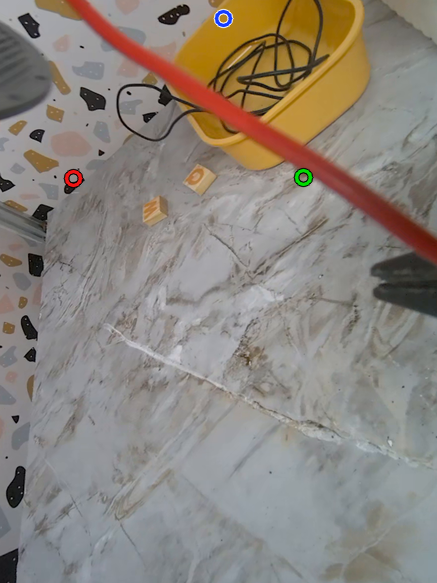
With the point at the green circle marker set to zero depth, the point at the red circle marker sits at 0.307m.
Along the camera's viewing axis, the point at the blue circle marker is 0.418m out.
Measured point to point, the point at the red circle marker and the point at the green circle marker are 0.473m apart.
